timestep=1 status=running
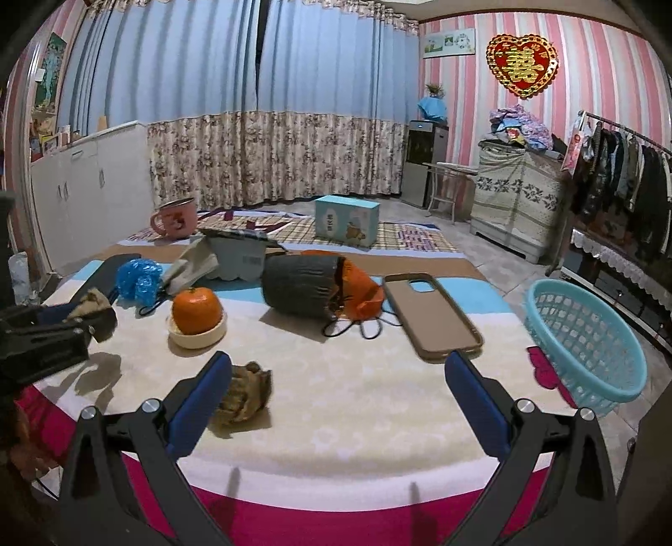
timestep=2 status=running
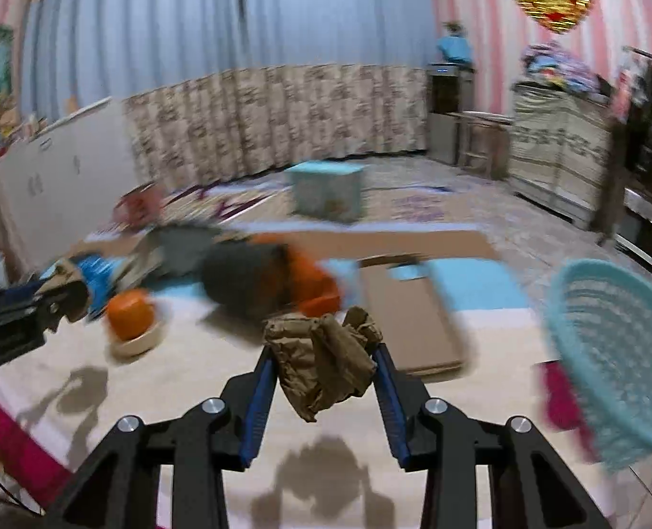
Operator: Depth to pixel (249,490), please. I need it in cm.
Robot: 12.0
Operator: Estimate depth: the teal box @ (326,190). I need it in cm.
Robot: 40.1
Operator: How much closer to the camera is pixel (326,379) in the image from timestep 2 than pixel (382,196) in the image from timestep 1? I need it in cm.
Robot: 297.4
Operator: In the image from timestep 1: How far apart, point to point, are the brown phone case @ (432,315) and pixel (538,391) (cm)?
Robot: 14.5
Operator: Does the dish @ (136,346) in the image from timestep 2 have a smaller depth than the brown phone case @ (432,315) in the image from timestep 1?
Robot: Yep
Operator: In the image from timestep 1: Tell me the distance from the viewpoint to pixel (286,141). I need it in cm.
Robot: 225.2
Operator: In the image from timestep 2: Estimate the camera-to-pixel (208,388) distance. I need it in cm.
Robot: 18.1
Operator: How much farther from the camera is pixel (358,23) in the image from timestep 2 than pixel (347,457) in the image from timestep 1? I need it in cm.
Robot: 187.3
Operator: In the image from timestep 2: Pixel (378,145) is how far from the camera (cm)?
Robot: 272.8
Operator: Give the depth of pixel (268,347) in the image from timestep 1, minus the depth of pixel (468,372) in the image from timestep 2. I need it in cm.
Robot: 3.8
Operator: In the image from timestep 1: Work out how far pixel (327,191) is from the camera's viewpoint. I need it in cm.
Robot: 274.1
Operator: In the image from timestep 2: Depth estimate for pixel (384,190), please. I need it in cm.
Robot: 50.4
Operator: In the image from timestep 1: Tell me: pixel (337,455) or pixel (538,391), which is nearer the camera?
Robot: pixel (337,455)
